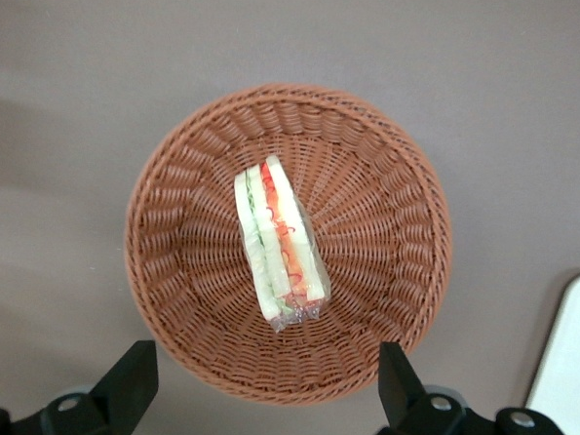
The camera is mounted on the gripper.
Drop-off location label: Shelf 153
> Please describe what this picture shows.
A wrapped sandwich lies in a round reddish-brown woven basket on a grey surface, with two black gripper jaws at the bottom and part of a white object at the right edge.
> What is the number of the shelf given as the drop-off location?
Shelf 153
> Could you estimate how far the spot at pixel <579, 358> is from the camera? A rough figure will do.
15 inches.
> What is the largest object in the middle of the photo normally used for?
It is normally used for holding or carrying things such as food.
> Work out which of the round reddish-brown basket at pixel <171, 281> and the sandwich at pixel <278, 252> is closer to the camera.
The sandwich.
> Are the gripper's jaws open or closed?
Open
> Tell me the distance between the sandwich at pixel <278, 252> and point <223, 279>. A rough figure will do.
5 inches.
